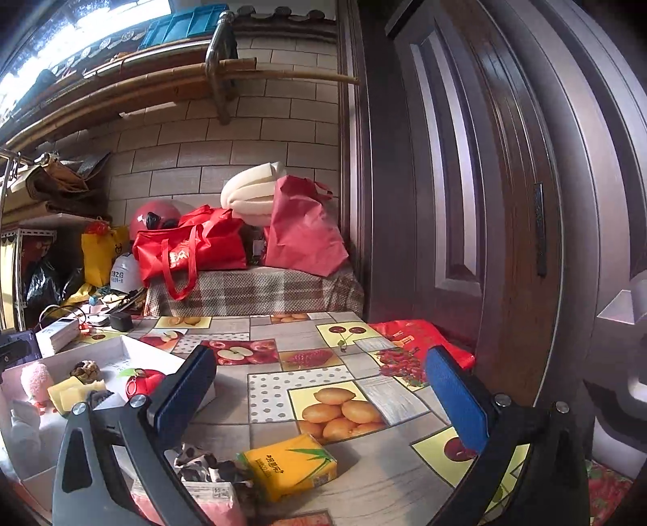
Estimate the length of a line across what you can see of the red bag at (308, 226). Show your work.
Physical span: about 22.7 cm
Edges: (271, 219), (339, 232)
Span in pixels = sqrt((339 - 271)^2 + (232 - 219)^2) = 69 px
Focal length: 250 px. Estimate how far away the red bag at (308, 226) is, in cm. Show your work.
Distance = focal length * physical span / span in pixels = 250 * 22.7 / 69 = 82.2 cm
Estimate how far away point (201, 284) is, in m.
0.747
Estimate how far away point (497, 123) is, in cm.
40.8
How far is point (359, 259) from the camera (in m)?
0.907
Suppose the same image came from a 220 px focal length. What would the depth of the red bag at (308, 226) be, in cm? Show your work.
Distance = focal length * physical span / span in pixels = 220 * 22.7 / 69 = 72.4 cm
